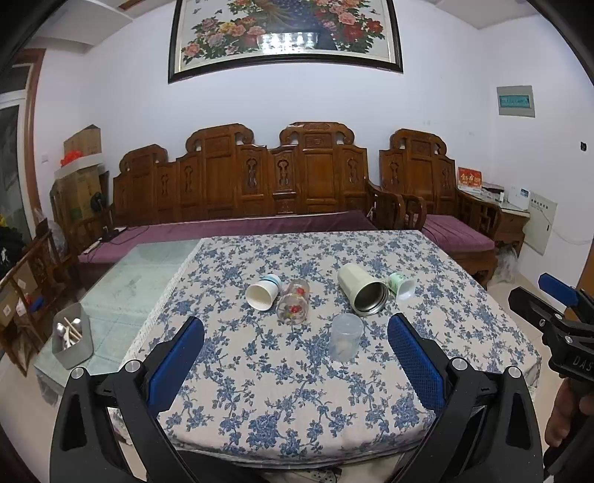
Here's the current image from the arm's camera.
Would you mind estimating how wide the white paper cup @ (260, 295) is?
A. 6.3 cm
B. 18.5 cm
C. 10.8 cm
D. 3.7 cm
A.
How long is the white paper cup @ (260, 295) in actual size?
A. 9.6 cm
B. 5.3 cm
A.
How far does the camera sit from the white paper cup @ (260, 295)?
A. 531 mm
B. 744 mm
A.
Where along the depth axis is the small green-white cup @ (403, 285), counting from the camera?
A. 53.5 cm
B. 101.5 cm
A.
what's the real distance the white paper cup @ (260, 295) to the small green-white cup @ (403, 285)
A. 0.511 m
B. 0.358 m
B.
